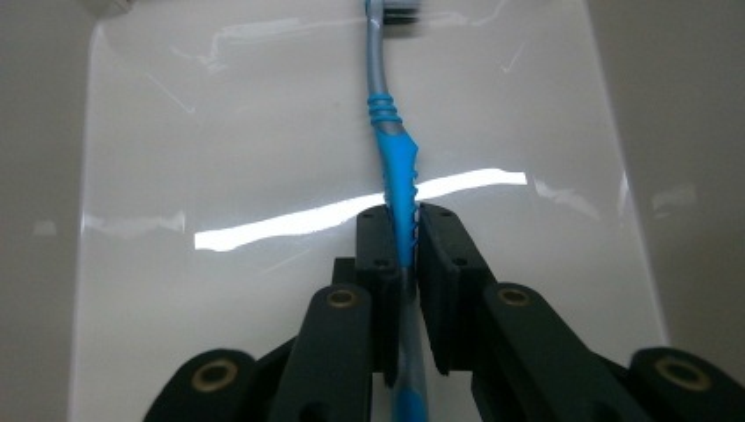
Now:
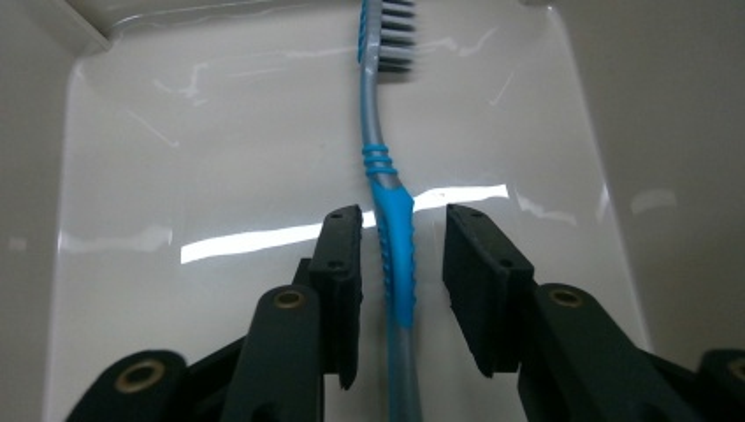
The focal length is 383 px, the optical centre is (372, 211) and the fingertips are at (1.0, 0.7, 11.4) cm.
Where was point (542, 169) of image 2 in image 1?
[558, 155]
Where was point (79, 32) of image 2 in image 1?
out of view
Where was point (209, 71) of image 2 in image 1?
[228, 38]
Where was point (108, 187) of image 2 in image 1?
[127, 162]
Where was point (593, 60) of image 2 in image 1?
[611, 36]
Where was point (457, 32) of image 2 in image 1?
[468, 3]
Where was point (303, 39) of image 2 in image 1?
[314, 6]
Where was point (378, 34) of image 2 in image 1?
out of view
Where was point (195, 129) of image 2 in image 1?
[212, 96]
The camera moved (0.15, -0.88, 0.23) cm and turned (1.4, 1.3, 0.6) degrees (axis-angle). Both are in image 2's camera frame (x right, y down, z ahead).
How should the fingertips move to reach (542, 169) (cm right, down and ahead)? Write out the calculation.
Same point in image 1: (558, 155)
Lens distortion: small
Corrected for the turn = (558, 155) rotated by (-1.4, -1.3, -0.6) degrees = (546, 163)
Disparity in y = 163 - 169 = -6 px, too small to triangulate
Depth by eye ~ 11.9 cm
Right of the camera = (x - centre x) * depth / focal length = (542 - 372) * 11.9 / 383 = 5.3 cm
Down from the camera = (y - centre y) * depth / focal length = (169 - 211) * 11.9 / 383 = -1.3 cm
Offset = (right, down, depth) - fingertips = (5.3, -1.3, 11.9) - (1.0, 0.7, 11.4) = (4.3, -2.0, 0.5) cm
Between the fingers? maybe
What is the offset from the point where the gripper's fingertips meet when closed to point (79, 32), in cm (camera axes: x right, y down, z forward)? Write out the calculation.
Same point in image 1: out of view, so can't triangulate
Depth by eye ~ 12.3 cm
Right of the camera = (x - centre x) * depth / focal length = (79 - 372) * 12.3 / 383 = -9.4 cm
Down from the camera = (y - centre y) * depth / focal length = (32 - 211) * 12.3 / 383 = -5.7 cm
Offset = (right, down, depth) - fingertips = (-9.4, -5.7, 12.3) - (1.0, 0.7, 11.4) = (-10.4, -6.4, 0.9) cm
Between the fingers? no
